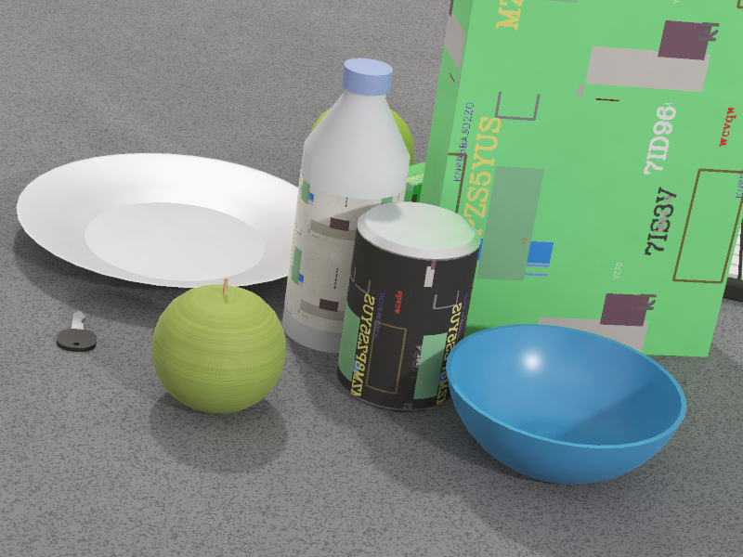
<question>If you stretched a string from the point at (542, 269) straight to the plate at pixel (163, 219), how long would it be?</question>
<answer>about 291 millimetres</answer>
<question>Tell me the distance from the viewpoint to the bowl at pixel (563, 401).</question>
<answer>about 1020 millimetres</answer>
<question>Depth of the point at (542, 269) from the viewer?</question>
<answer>about 1071 millimetres</answer>
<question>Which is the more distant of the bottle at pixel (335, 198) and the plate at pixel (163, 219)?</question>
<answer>the plate</answer>
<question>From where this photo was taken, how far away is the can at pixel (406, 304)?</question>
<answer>about 968 millimetres</answer>
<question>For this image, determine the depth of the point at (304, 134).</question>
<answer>about 1392 millimetres</answer>
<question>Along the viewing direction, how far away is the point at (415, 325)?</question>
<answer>about 974 millimetres</answer>
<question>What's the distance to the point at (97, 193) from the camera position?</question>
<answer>about 1207 millimetres</answer>
